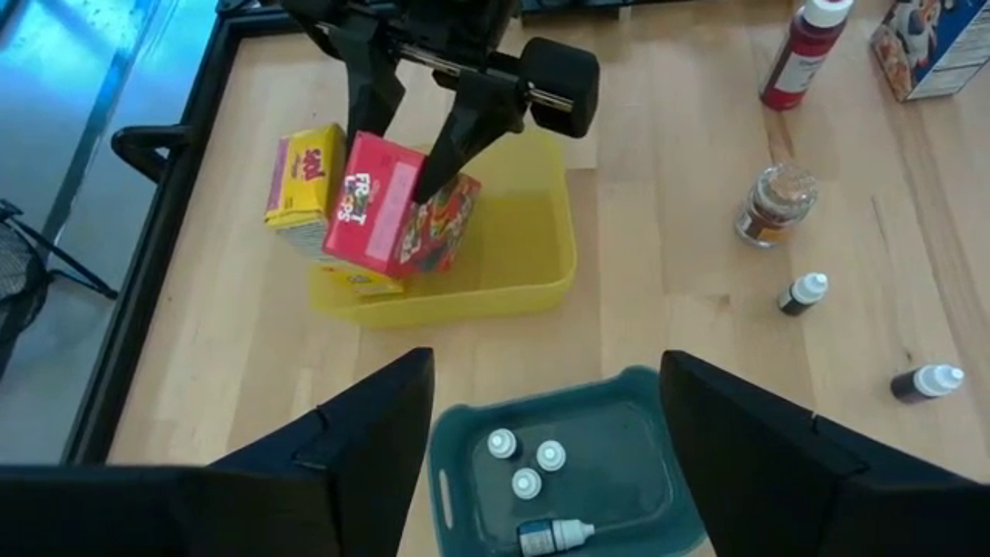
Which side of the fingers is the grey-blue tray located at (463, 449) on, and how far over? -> left by 0.035m
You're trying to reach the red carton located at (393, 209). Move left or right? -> left
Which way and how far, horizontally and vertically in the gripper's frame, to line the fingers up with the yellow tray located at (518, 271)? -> right by 0.004m, then down by 0.072m
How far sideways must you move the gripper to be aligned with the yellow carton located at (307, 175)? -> left by 0.128m
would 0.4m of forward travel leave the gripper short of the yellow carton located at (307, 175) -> nope
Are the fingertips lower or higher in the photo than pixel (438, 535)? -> higher
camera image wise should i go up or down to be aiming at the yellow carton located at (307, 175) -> up
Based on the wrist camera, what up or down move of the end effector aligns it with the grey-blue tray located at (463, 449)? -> down by 0.160m
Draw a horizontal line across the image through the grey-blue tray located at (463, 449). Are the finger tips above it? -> yep
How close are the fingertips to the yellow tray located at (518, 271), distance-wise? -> about 0.291m
